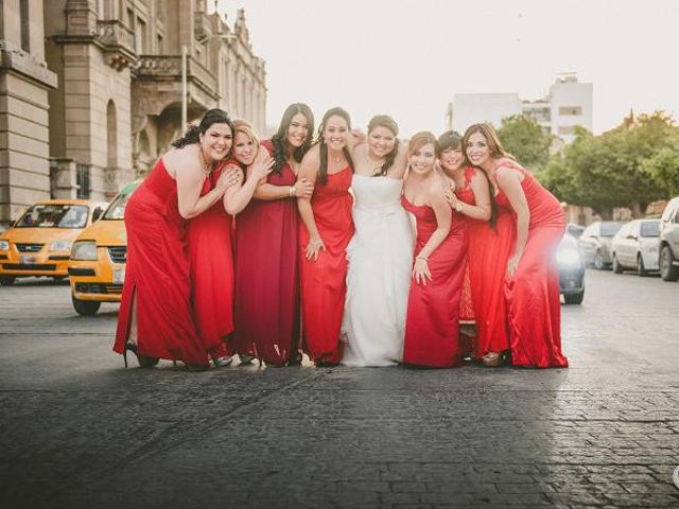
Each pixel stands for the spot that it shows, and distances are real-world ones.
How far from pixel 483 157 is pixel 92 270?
247 inches

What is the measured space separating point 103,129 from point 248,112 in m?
35.0

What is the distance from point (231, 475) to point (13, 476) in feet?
3.21

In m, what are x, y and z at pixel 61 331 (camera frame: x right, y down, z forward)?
(-3.15, 0.87, 9.77)

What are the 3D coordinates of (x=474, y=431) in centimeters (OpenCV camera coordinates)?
(74, 97, 472)

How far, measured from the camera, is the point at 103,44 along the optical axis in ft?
101

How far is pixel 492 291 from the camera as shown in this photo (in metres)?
7.16

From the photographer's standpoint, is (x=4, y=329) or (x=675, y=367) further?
(x=4, y=329)

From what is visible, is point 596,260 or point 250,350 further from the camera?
point 596,260

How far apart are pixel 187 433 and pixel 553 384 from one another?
283cm

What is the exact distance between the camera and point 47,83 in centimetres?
2644

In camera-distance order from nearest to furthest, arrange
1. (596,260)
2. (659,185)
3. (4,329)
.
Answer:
(4,329), (596,260), (659,185)

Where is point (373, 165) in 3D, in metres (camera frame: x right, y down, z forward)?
(0.29, -0.75, 7.29)

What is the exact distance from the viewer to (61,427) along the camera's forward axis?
479 cm

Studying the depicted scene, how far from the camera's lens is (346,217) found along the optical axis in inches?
289

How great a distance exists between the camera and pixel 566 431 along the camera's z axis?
473cm

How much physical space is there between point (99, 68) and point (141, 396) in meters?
27.3

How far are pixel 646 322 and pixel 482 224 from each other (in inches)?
178

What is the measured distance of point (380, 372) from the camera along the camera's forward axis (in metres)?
6.76

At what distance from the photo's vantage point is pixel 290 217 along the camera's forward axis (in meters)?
7.23

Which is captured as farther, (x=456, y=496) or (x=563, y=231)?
(x=563, y=231)

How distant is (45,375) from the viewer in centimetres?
657

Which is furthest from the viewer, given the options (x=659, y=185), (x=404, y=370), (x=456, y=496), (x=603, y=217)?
(x=603, y=217)
